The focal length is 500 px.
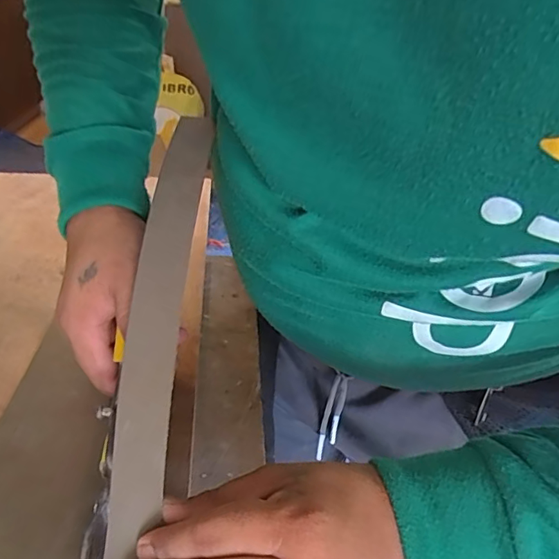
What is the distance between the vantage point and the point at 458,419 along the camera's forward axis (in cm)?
41.6

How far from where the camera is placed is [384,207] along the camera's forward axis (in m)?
0.230

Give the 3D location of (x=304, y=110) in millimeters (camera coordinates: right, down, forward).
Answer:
(8, -70, 232)

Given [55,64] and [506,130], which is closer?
[506,130]

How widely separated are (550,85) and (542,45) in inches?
0.43

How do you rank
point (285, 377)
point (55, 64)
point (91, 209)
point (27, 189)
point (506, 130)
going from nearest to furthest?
point (506, 130), point (91, 209), point (55, 64), point (285, 377), point (27, 189)

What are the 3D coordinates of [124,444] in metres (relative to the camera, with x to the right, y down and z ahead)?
(-0.080, 0.085, 0.237)

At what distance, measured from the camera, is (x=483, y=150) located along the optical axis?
18.7cm

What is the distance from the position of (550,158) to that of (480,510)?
0.150 metres

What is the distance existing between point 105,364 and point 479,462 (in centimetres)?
21.9

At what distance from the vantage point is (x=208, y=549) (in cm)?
19.8

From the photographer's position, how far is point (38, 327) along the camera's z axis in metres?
0.404

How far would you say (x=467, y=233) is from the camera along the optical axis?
21.4cm

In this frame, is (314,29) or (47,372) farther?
(47,372)

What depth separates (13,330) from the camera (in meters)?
0.399

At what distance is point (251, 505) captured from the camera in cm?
20.6

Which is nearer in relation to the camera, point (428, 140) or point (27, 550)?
point (428, 140)

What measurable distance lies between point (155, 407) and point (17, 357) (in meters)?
0.196

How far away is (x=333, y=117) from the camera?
22.2 cm

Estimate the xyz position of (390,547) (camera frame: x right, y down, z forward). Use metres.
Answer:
(0.050, 0.122, 0.217)

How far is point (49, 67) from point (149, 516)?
0.304 meters

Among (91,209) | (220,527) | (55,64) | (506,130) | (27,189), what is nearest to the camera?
(506,130)

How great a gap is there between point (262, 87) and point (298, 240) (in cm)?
7.7
